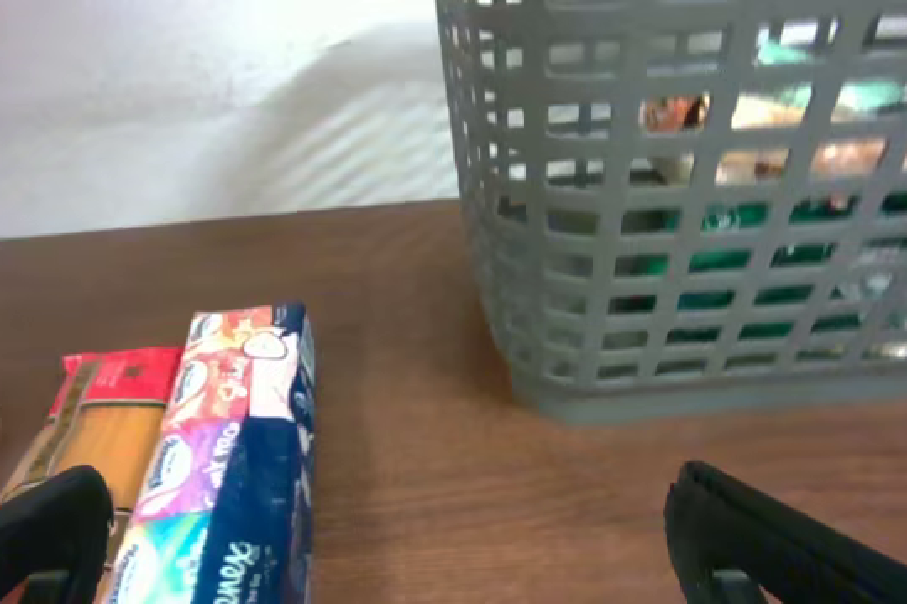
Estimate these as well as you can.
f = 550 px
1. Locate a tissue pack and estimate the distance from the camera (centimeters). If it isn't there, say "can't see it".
column 229, row 453, 25cm
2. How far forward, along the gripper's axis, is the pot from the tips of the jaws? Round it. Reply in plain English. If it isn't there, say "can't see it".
can't see it
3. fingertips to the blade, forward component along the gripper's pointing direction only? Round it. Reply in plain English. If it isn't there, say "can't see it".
can't see it
